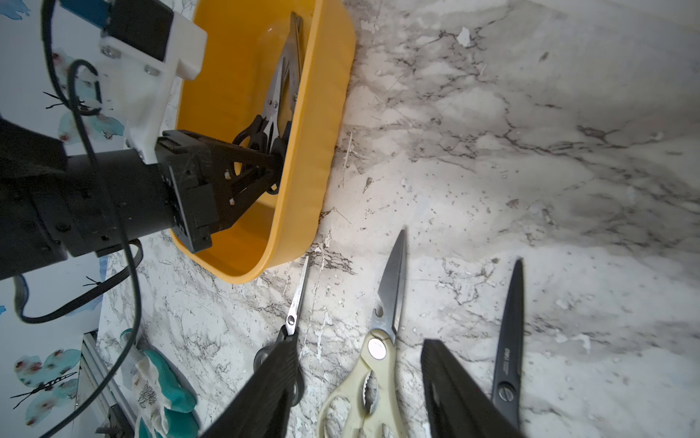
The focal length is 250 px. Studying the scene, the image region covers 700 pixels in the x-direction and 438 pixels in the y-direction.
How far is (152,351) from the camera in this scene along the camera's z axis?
15.11 inches

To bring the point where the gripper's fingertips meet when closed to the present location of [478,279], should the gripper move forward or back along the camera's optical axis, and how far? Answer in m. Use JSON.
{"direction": "forward", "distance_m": 0.071}

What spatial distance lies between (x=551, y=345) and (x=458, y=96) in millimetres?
160

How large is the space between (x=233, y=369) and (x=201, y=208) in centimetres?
22.2

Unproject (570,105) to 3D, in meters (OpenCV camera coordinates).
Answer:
(0.129, -0.062, 0.145)

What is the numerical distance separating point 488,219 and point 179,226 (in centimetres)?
20.9

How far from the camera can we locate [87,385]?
52.4 cm

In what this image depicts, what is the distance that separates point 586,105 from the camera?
5.54 inches

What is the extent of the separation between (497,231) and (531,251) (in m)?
0.021

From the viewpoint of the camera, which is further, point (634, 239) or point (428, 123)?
point (428, 123)

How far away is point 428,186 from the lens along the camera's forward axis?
0.184m

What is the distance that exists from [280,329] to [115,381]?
0.467m

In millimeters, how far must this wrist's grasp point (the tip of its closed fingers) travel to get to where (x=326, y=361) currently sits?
152

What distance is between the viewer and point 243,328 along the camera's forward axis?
0.934 ft

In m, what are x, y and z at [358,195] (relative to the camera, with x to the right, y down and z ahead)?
(0.007, -0.018, 0.213)

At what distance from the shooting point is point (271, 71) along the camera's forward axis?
26.2cm

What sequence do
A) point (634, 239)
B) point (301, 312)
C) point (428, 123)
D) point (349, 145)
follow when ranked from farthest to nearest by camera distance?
point (301, 312)
point (349, 145)
point (428, 123)
point (634, 239)

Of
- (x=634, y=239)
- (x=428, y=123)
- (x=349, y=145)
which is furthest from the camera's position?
(x=349, y=145)

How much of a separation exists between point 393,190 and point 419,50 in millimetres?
103

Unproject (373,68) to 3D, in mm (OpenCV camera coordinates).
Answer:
(19, -119, 210)

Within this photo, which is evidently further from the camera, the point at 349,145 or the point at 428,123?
the point at 349,145

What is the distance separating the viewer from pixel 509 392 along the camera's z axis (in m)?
0.149

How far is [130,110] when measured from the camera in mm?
152

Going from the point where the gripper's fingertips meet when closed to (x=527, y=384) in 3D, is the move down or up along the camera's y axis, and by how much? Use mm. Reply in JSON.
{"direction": "down", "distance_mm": 45}

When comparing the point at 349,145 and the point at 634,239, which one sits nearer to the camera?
the point at 634,239

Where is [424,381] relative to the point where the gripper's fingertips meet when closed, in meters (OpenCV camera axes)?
(0.028, 0.009, 0.000)

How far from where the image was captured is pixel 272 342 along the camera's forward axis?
0.856 ft
